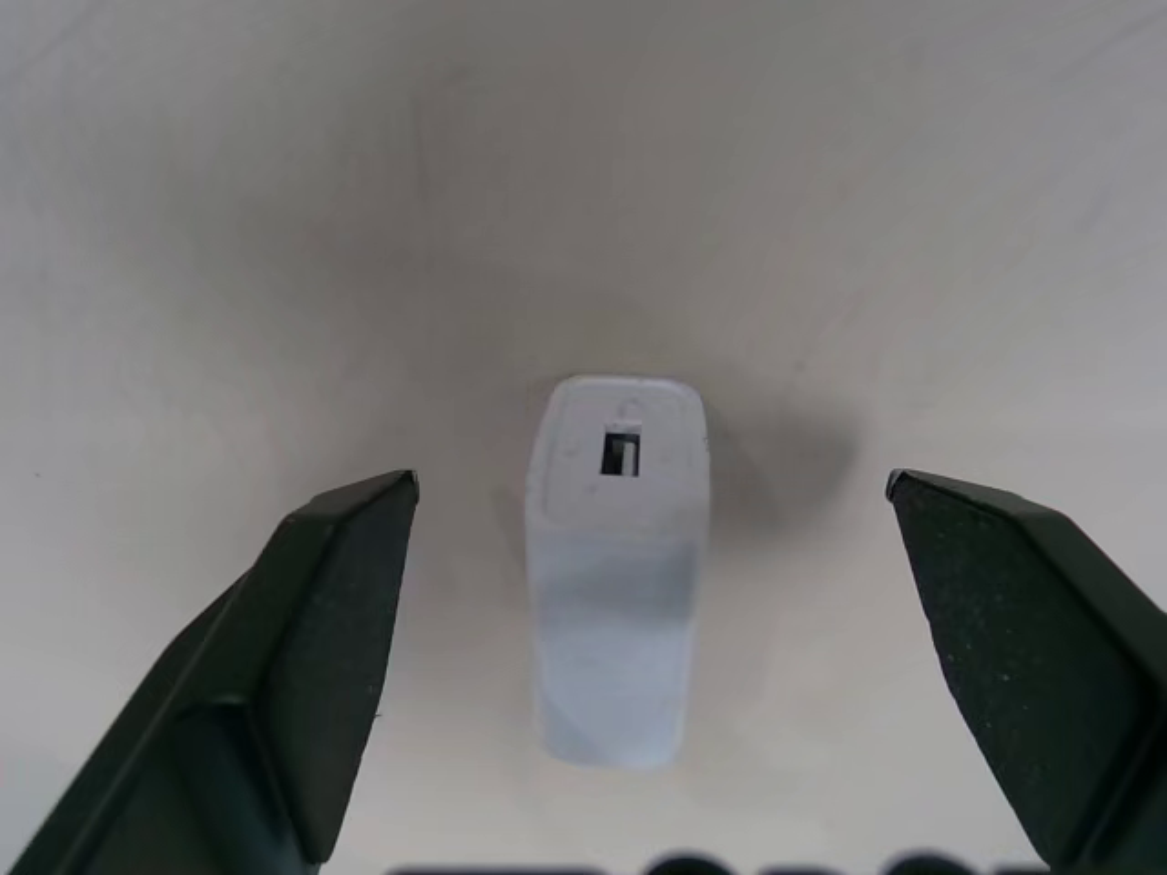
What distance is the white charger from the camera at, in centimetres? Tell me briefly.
The camera is 8.9 cm from the white charger.
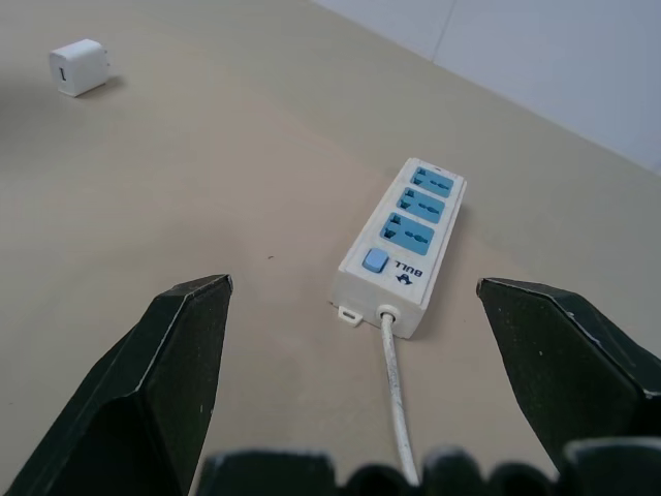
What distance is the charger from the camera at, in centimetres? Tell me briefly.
The camera is 34.8 cm from the charger.
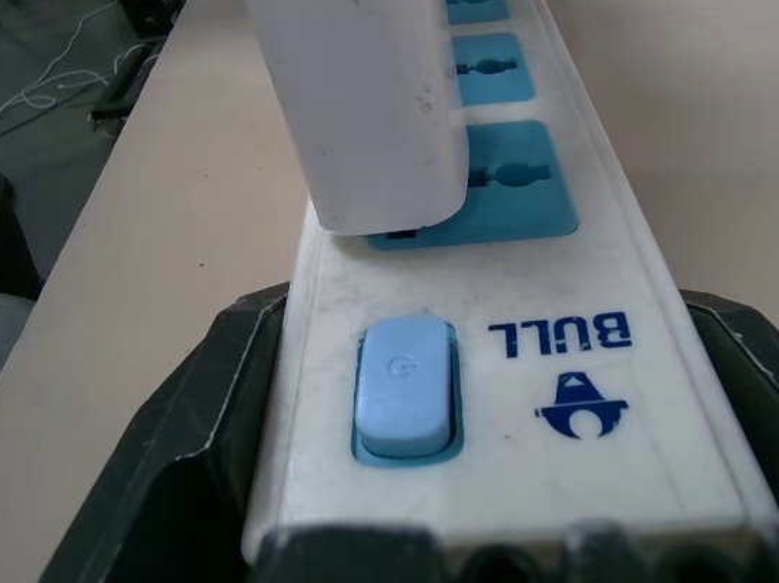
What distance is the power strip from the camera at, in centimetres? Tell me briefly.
The camera is 7.8 cm from the power strip.
